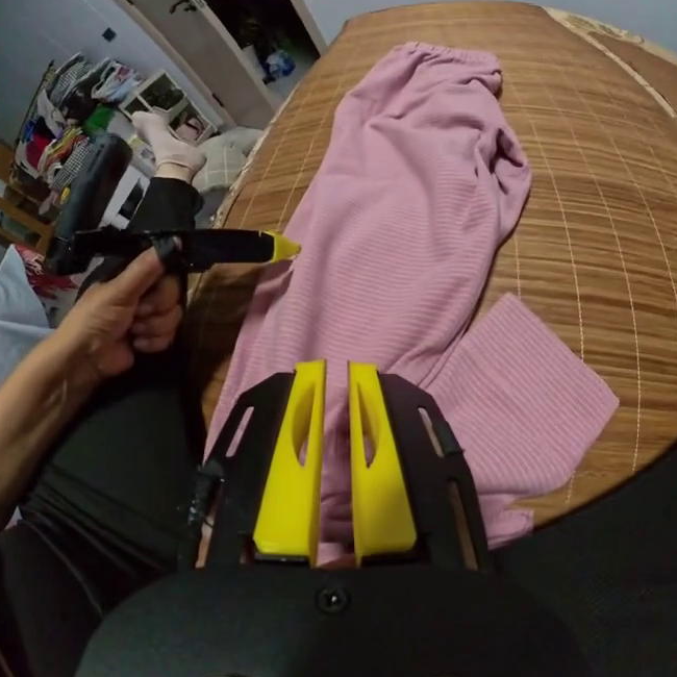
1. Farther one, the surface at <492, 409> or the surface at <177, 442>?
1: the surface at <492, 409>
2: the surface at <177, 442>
2
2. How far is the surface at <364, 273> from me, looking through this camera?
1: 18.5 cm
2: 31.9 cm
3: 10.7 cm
2
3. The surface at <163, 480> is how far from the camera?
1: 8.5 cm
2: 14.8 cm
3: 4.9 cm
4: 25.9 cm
4
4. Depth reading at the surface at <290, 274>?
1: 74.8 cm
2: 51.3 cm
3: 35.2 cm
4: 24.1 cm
3
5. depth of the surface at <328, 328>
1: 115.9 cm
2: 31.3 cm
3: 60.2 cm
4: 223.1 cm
2
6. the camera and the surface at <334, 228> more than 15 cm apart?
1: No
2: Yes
2
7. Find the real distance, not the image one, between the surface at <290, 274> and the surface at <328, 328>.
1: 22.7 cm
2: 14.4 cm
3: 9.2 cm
3
